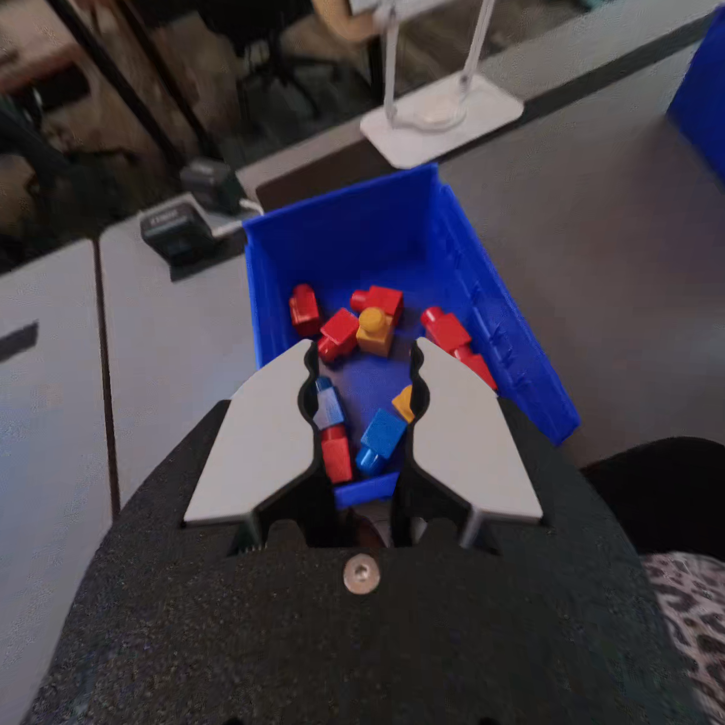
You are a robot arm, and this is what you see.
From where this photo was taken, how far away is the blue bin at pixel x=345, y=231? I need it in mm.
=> 352 millimeters.
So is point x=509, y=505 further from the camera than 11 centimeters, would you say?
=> No.
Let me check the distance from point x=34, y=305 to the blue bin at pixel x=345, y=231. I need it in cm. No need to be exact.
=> 50 centimeters.
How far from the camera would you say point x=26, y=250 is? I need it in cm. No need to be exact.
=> 170 centimeters.
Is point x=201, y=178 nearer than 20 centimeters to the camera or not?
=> No.
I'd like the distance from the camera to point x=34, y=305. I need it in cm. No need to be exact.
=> 47 centimeters.
